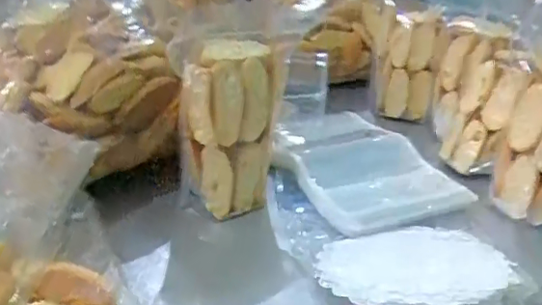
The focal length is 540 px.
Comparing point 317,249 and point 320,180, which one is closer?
point 317,249

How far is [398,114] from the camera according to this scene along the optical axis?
104.1cm

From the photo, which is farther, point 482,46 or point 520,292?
point 482,46

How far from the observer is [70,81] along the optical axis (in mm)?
617

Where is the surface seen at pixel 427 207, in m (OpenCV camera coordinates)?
(0.200, 0.070, 0.688)

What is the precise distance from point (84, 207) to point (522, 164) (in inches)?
20.79

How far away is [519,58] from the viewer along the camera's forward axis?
2.664 feet

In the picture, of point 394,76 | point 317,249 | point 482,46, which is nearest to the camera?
point 317,249

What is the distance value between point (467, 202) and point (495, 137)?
0.120 meters

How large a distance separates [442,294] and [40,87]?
46.8 cm

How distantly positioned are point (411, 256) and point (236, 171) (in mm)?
223

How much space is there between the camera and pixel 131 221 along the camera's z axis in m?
0.619

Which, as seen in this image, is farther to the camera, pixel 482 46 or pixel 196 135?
pixel 482 46

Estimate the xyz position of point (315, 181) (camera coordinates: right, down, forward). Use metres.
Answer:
(0.059, 0.039, 0.710)

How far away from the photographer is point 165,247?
611mm

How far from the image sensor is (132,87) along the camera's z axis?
2.122 ft

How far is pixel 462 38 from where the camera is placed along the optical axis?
87.9 cm

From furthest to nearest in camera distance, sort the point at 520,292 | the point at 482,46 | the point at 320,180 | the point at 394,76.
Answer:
the point at 394,76, the point at 482,46, the point at 320,180, the point at 520,292

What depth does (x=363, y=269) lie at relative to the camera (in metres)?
0.558

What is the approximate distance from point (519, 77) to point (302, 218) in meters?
0.345

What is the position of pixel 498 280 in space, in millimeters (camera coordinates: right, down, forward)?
(231, 130, 547)

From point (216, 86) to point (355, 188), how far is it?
0.247 meters

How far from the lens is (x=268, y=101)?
0.640 metres
